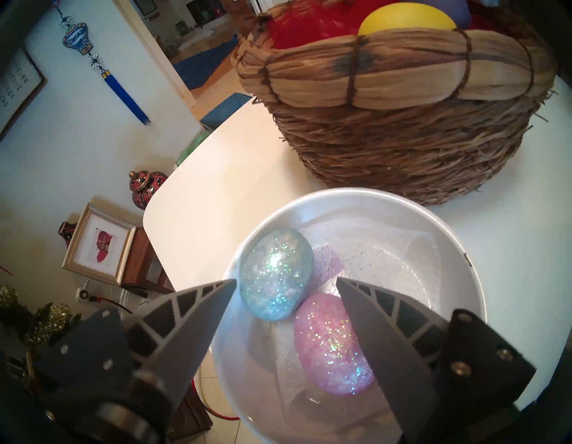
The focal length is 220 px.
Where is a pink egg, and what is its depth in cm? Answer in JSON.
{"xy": [327, 344], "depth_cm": 9.2}
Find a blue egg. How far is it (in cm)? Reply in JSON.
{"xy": [275, 272], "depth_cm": 11.2}
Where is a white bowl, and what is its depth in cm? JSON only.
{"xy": [457, 278], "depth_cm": 9.7}
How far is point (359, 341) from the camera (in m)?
0.09
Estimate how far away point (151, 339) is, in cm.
6.4
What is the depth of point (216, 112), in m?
1.40
